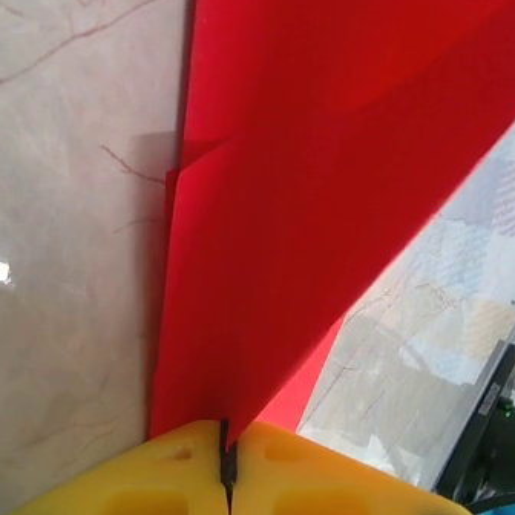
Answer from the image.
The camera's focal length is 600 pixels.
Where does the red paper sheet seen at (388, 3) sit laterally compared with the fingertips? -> 17 millimetres right
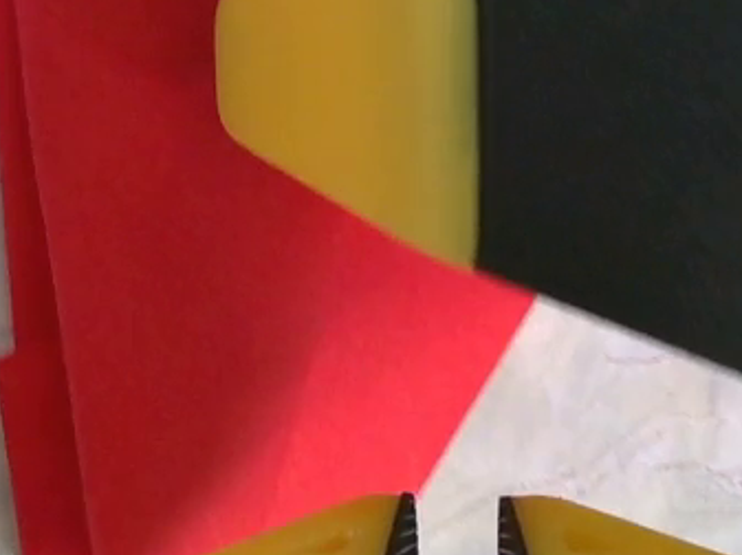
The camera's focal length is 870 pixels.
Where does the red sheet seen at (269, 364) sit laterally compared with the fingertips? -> 24 millimetres left
